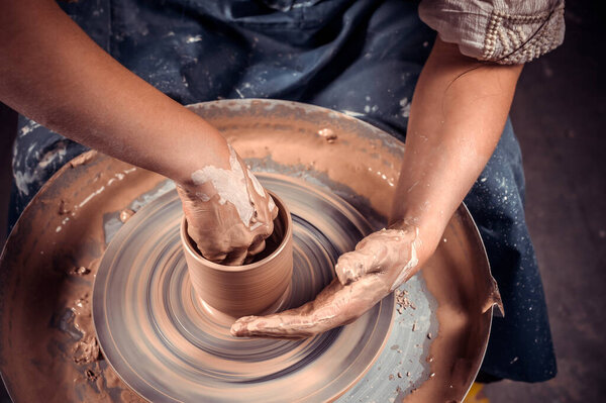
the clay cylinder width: 9.3 cm
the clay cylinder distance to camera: 58.3 cm
